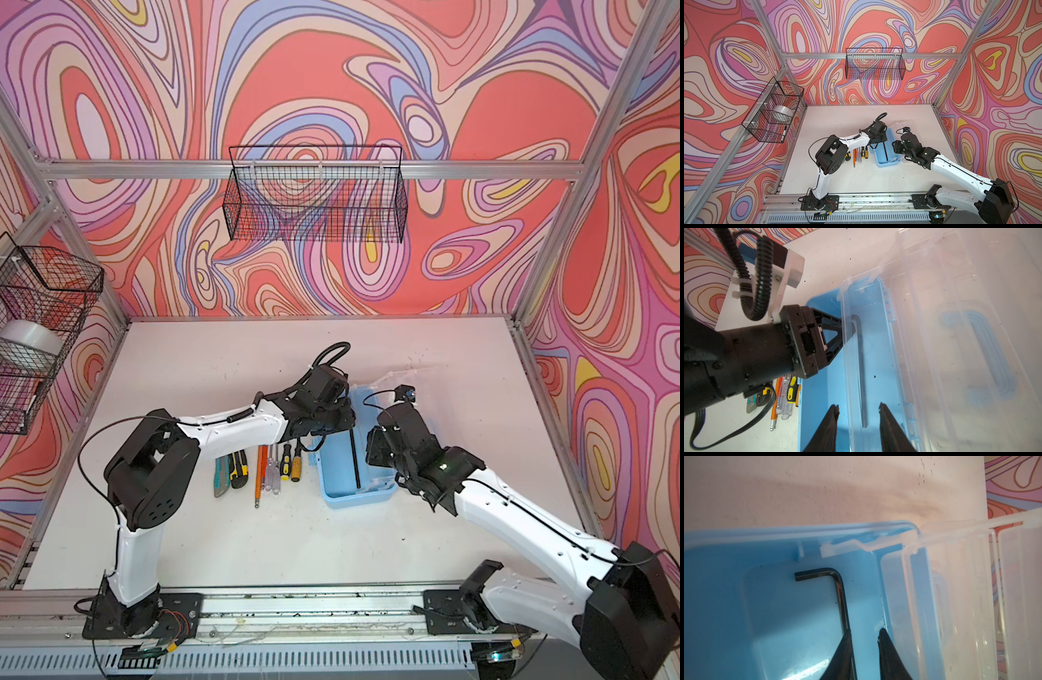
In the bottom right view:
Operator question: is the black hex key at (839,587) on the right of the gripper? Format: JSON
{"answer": false}

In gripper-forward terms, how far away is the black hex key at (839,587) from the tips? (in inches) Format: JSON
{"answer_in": 2}

